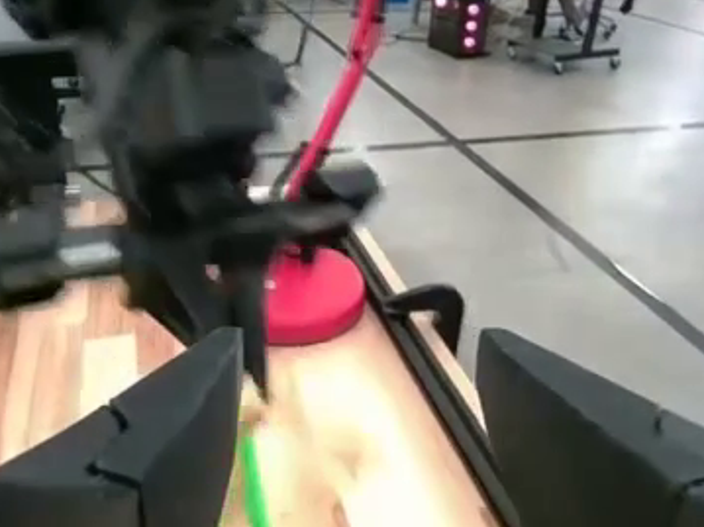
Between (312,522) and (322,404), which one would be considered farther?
(322,404)

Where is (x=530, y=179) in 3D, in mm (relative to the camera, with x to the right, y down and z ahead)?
(838, -402, 3089)

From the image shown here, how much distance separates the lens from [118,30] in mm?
268

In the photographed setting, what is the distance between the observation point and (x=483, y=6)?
15.862 feet

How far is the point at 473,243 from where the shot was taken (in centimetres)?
255.0

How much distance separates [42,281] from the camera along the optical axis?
270 millimetres

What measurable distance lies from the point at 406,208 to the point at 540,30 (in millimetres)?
3139

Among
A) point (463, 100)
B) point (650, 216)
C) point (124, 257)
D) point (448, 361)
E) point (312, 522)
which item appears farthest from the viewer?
point (463, 100)

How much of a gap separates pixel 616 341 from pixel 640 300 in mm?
300

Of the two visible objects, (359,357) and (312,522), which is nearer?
(312,522)

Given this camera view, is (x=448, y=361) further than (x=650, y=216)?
No

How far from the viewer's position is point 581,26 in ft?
16.669

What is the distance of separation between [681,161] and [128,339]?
342.4cm

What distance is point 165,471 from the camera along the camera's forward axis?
6.5 centimetres

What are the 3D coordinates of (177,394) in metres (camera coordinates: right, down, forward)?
(-0.021, 0.016, 0.076)

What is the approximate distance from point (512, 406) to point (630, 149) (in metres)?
3.755

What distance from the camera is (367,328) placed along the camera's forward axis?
0.606 m

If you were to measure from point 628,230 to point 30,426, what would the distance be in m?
2.653

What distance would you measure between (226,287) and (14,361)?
1.155 ft

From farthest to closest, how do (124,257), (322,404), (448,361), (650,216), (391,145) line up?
(391,145) > (650,216) > (448,361) > (322,404) > (124,257)

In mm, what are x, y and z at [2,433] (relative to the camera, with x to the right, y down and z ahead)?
(-262, 128, 461)

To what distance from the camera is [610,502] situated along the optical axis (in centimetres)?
7.1

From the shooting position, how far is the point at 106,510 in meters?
0.052
